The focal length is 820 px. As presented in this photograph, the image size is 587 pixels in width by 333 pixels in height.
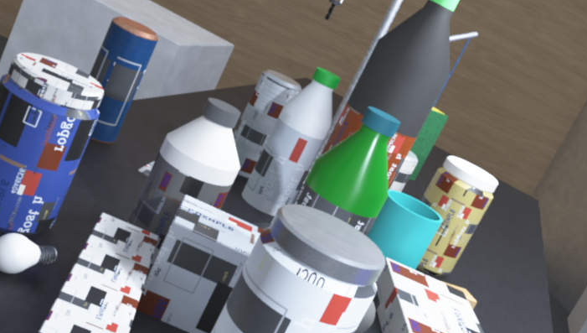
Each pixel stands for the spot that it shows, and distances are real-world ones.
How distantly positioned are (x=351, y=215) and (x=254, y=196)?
0.293 meters

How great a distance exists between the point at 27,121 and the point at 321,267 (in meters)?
0.261

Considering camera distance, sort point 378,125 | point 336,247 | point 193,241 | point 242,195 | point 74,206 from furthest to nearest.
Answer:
1. point 242,195
2. point 74,206
3. point 378,125
4. point 193,241
5. point 336,247

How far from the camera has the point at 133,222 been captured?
0.695 metres

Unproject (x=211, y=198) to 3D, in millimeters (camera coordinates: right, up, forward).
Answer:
(-68, -27, 681)

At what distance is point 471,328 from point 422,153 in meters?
0.439

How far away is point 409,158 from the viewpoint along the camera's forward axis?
3.423 ft

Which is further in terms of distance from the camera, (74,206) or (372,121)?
(74,206)

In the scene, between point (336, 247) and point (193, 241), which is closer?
point (336, 247)

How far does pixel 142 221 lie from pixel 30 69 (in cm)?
16.2

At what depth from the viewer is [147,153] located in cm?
94.5

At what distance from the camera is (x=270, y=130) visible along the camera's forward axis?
1.003m

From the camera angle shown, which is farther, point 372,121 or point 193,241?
point 372,121

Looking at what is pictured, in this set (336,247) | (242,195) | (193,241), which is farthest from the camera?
(242,195)

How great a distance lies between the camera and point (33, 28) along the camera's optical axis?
2200 millimetres

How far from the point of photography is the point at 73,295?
0.511 meters

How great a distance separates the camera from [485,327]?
0.925 metres

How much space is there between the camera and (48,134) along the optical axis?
0.598 metres

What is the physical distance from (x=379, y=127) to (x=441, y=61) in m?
0.242

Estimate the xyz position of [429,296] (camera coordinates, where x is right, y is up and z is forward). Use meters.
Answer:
(0.137, -0.130, 0.819)

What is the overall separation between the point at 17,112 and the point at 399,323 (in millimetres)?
379

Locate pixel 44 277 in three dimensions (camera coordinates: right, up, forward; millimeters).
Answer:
(-180, -80, 591)

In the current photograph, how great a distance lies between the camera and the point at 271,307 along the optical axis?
0.473 metres
